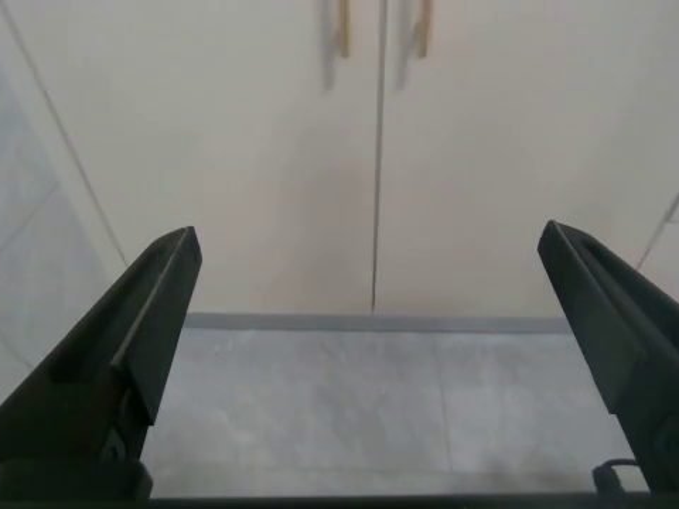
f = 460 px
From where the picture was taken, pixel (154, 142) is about 55.0cm away.
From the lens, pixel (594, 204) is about 58.8cm away.
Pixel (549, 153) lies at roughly 54.1cm from the camera.
